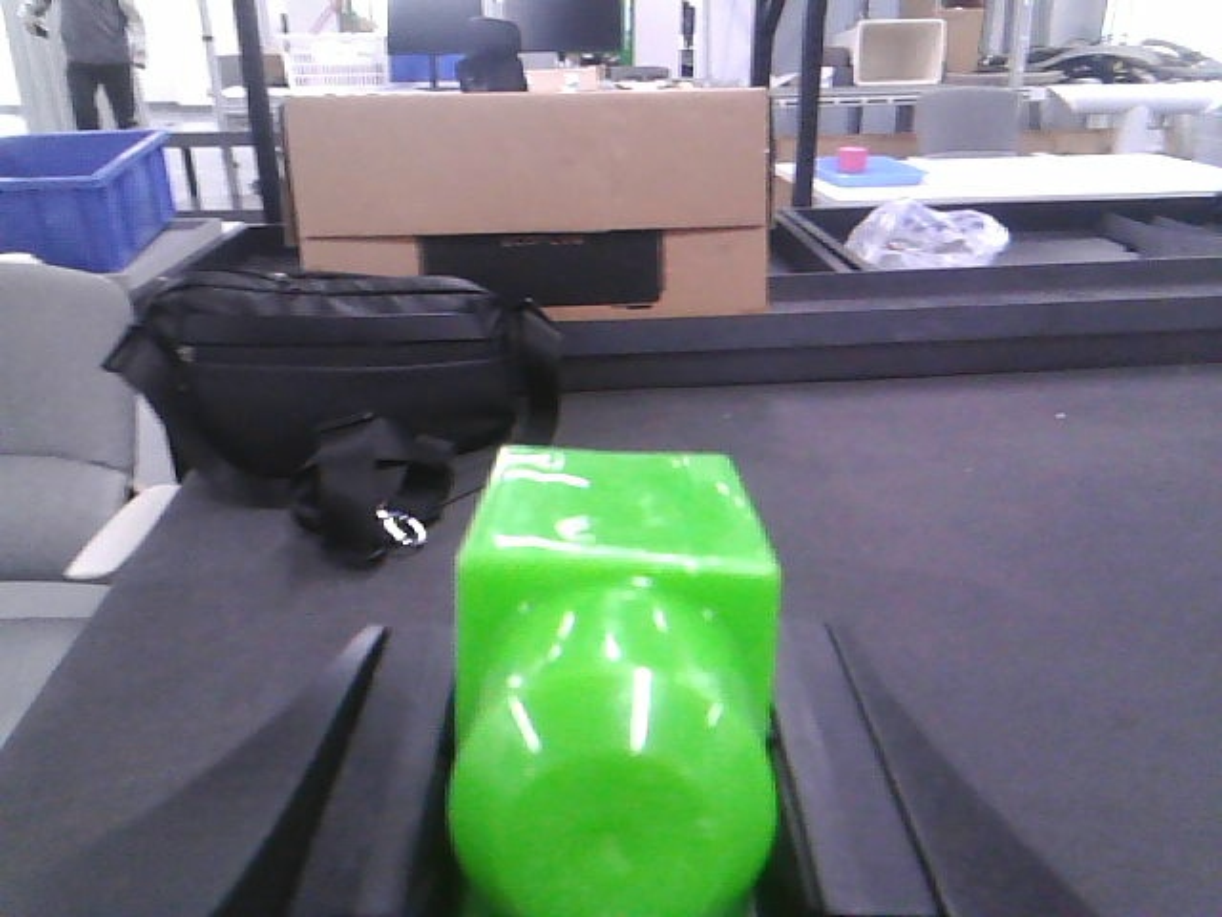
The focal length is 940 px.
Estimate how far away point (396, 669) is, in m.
0.096
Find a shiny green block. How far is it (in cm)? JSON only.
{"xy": [613, 793], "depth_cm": 7.6}
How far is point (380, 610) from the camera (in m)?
0.611
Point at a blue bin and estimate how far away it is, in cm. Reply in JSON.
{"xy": [86, 199], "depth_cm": 139.0}
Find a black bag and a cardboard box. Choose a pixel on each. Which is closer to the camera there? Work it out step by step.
Black bag: pixel (319, 392), depth: about 76.1 cm
Cardboard box: pixel (396, 170), depth: about 87.3 cm
Comparison: 76.1 < 87.3
Answer: black bag
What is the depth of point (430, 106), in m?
0.861
